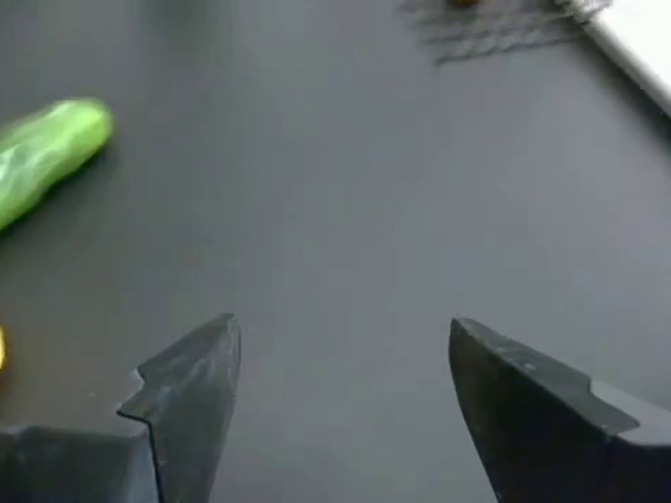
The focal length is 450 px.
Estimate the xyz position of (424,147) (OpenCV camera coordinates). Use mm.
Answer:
(70, -82, 365)

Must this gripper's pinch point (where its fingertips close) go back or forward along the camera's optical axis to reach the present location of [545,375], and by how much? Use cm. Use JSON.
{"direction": "back", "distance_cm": 3.2}

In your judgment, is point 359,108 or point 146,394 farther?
point 359,108

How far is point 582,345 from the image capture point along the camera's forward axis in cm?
29.7

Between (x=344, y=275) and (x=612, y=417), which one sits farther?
(x=344, y=275)

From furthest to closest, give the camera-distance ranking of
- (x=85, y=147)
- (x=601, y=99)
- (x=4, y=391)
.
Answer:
(x=601, y=99), (x=85, y=147), (x=4, y=391)

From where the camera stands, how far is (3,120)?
1.021ft

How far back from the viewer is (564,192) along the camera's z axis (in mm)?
365

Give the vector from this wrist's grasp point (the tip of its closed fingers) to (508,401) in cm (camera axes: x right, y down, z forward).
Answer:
(2.6, 0.8, -2.8)

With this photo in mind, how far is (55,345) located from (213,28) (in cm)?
30.1

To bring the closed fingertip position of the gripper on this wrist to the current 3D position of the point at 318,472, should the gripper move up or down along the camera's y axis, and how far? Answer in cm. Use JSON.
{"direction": "down", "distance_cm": 9.5}

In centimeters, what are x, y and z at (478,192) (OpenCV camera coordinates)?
(10.8, -4.5, 35.1)

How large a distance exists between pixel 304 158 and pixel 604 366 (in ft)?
0.796

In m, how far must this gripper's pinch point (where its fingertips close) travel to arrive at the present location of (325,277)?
0.182

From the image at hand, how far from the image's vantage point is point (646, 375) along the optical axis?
29.4cm

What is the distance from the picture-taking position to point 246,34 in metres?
0.403

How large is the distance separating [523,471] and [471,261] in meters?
0.248

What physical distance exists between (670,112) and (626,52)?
0.076 m

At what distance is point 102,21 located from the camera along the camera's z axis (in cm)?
38.1

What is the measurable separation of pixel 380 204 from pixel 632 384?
0.637 ft

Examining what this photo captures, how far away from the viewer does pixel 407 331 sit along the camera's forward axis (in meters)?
0.282

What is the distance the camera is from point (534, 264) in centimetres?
32.4

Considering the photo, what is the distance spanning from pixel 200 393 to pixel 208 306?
20.2 centimetres

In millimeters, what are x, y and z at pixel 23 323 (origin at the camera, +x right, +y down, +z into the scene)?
(-176, 41, 244)

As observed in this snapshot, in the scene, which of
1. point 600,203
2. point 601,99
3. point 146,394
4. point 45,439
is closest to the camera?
point 45,439

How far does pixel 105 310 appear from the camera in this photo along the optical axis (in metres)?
0.256

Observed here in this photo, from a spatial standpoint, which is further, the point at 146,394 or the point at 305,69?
the point at 305,69
